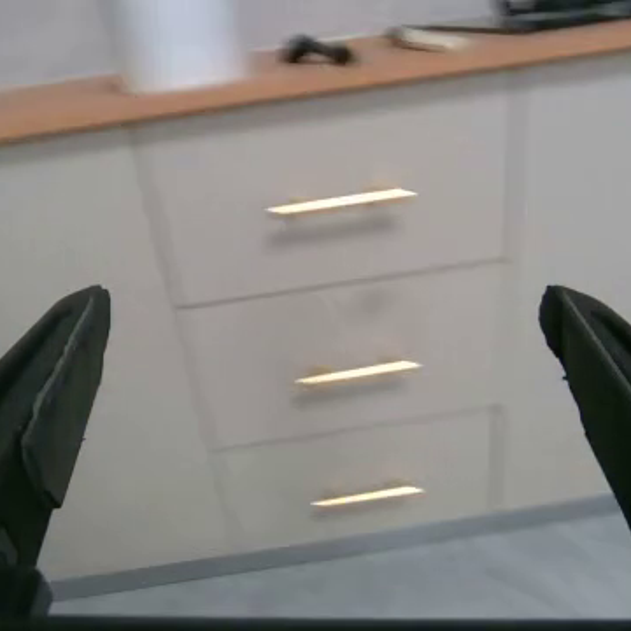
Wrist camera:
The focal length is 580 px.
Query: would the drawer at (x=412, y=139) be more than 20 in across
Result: No.
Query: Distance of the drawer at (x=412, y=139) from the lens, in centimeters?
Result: 60.6 cm.
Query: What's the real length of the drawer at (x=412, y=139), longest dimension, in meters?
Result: 0.377 m.
